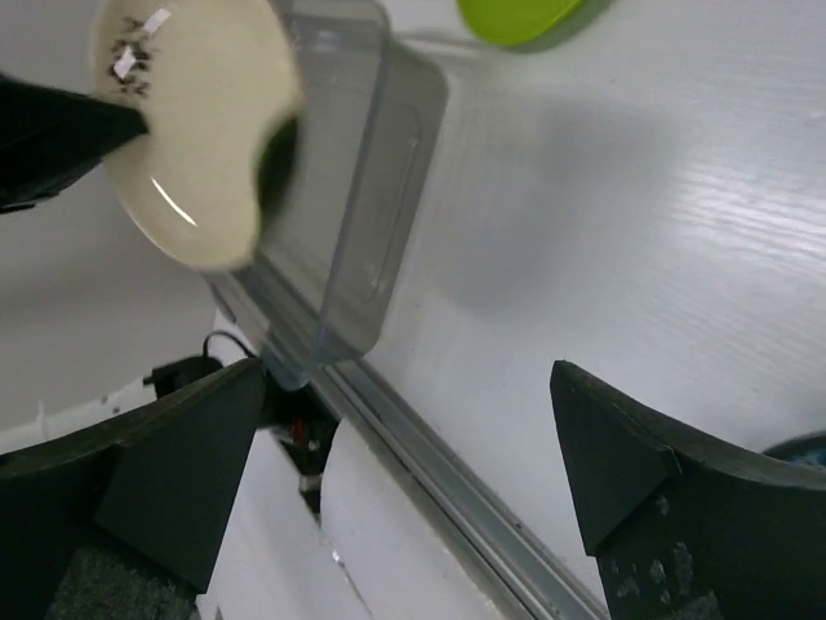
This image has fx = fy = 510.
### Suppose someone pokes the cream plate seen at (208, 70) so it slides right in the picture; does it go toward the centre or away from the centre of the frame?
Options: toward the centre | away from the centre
toward the centre

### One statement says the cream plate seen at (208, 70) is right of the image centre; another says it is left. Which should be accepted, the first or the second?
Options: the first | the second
the second

